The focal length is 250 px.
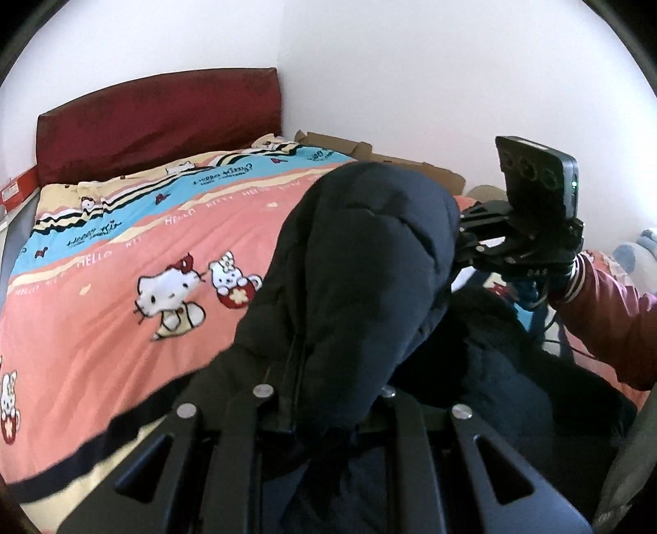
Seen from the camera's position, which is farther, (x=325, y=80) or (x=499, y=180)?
(x=325, y=80)

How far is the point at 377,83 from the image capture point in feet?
2.889

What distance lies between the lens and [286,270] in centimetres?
11.3

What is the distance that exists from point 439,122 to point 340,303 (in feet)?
3.444

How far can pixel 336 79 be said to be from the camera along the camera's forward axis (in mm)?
1007

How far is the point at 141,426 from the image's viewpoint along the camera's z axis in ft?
0.626

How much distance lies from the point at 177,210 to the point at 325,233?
2.319 feet

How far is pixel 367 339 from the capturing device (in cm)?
7.8

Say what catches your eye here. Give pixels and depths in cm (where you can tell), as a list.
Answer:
- red sleeve [608,312]
- dark red headboard [156,119]: 84.6 cm
- pink cartoon-cat quilt [123,325]: 29.8 cm
- dark navy puffer jacket [361,263]: 8.1 cm

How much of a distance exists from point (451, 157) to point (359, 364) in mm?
1029

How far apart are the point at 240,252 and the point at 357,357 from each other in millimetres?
465

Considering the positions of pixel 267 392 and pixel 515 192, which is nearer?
pixel 267 392

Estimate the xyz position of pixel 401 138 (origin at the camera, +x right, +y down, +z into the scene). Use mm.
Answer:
(335, -606, 947)

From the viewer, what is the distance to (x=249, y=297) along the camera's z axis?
16.65 inches

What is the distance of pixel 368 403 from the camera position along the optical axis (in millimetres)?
77

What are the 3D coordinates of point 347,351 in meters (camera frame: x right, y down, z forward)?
(0.007, 0.024, 0.077)

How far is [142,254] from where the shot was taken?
45.5 centimetres

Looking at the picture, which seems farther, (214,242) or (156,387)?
(214,242)
